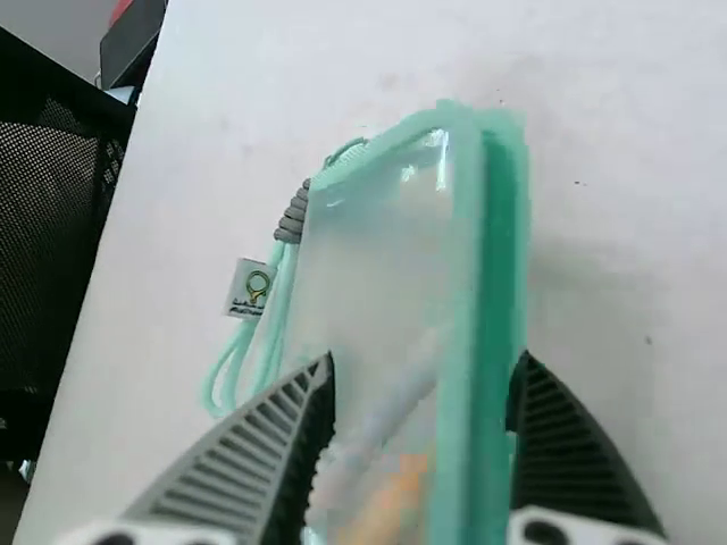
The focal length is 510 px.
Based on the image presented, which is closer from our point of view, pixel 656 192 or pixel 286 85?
pixel 656 192

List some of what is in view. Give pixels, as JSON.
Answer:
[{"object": "pouch", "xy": [398, 274]}, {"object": "black mesh chair", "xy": [57, 227]}]

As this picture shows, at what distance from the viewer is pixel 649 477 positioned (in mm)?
154

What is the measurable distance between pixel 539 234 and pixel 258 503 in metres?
0.139

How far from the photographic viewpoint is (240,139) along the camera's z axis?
0.311 meters

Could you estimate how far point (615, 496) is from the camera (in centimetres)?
8.3

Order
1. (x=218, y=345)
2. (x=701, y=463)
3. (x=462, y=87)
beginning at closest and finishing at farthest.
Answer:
(x=701, y=463) < (x=462, y=87) < (x=218, y=345)

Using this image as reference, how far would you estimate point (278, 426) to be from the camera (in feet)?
0.343

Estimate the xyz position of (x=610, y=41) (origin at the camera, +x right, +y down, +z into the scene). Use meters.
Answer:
(0.087, -0.080, 0.181)

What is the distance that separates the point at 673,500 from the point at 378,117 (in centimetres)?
18.6

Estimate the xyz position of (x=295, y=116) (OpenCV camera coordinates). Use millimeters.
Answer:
(-37, -83, 281)

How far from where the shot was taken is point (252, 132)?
0.304 metres

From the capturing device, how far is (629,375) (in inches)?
6.32

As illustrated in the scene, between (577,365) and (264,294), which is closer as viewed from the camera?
(577,365)

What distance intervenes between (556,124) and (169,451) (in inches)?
10.95

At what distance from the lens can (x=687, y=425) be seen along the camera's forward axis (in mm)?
149

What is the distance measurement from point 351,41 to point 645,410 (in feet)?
0.694

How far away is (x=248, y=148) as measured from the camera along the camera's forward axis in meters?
0.305
